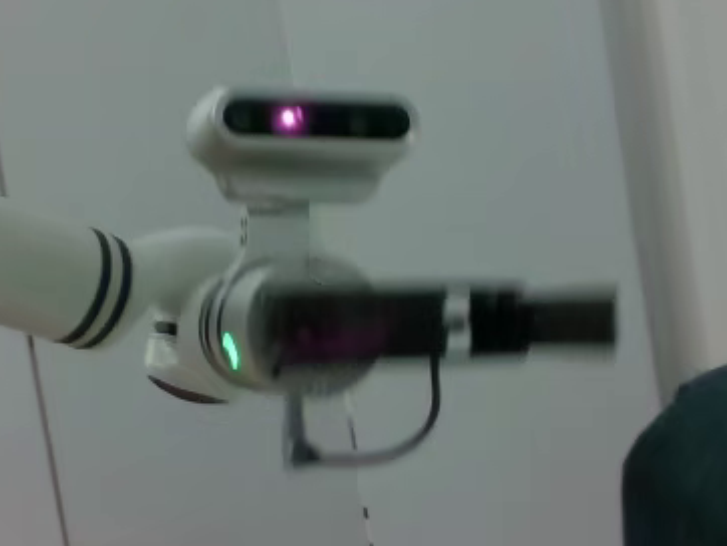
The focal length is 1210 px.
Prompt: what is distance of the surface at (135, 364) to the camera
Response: Along the camera's viewing axis, the surface at (135, 364) is 1.53 meters out.

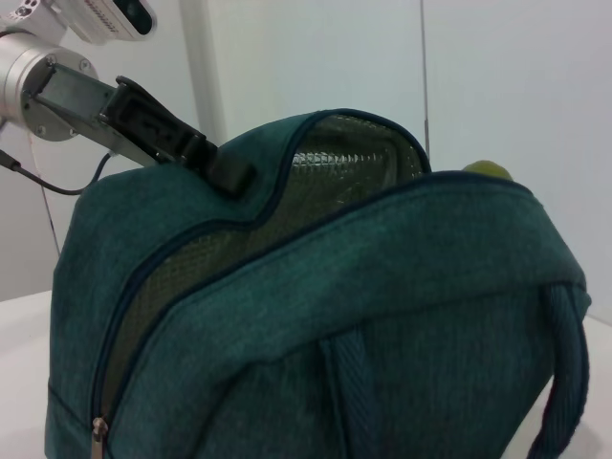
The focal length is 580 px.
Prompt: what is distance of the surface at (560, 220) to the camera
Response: Along the camera's viewing axis, the surface at (560, 220) is 0.48 meters out.

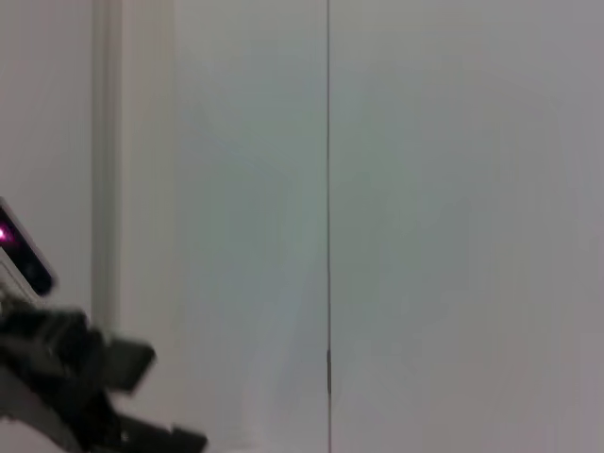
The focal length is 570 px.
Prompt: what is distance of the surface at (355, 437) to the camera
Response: Along the camera's viewing axis, the surface at (355, 437) is 0.55 meters out.

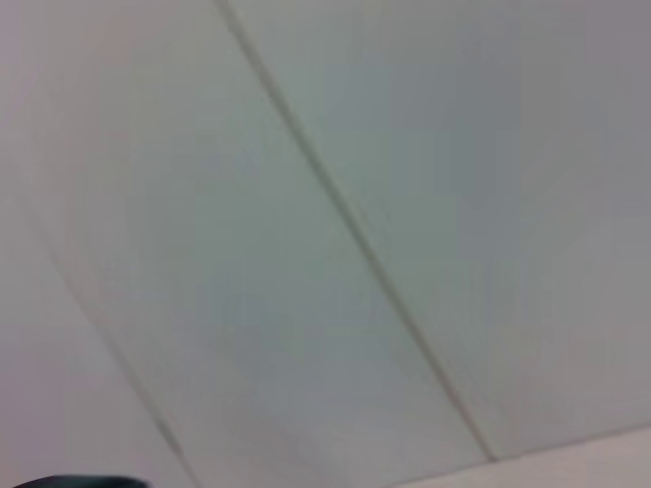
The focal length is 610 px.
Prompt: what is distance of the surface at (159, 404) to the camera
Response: Along the camera's viewing axis, the surface at (159, 404) is 0.70 meters out.

